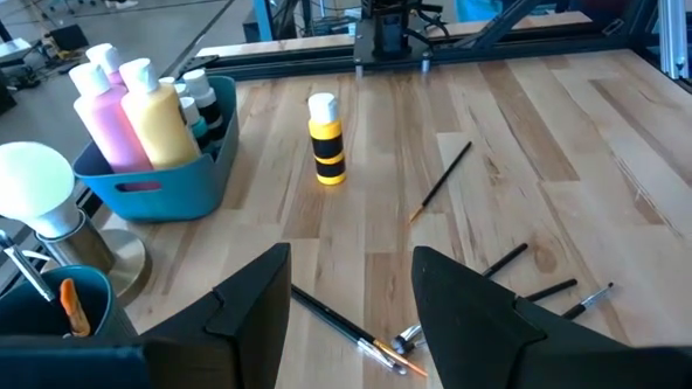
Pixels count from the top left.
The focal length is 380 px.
The dark cup is located 23 cm from the end effector's fingertips.
The grey-blue bin at (186, 199) is located 32 cm from the end effector's fingertips.
The yellow bottle at (150, 104) is located 30 cm from the end effector's fingertips.
